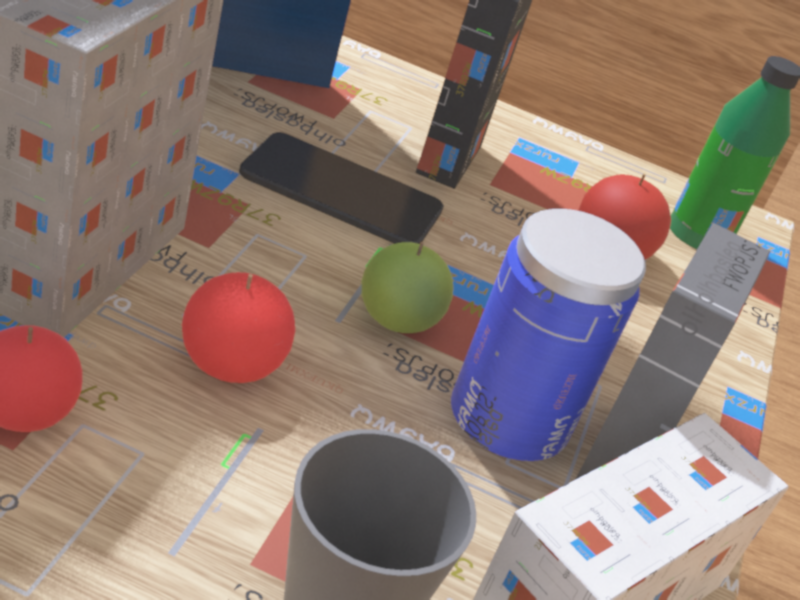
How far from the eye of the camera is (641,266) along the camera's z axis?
0.69 m

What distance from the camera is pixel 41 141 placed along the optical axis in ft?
2.13

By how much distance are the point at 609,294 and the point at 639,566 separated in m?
0.16

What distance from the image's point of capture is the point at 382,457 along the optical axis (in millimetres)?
602

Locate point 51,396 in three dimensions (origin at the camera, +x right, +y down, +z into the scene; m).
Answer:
(-0.193, 0.053, 0.641)

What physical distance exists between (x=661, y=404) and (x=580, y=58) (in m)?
0.81

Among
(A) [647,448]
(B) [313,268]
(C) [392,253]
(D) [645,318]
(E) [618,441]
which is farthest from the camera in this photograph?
(D) [645,318]

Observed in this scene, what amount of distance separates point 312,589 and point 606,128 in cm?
100.9

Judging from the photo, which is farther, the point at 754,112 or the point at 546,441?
the point at 754,112

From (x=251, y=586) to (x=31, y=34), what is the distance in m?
0.32

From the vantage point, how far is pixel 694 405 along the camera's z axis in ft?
2.77

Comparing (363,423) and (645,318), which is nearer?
(363,423)

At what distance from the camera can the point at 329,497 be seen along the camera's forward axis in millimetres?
606

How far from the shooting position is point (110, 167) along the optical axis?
691mm

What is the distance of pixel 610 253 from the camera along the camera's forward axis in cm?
69.1

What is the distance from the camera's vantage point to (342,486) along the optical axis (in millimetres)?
607

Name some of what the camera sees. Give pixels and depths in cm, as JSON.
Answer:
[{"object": "bottle", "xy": [737, 155], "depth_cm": 95.6}, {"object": "phone", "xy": [342, 189], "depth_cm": 93.0}]

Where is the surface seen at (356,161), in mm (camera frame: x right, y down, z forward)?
(-37, -117, 984)
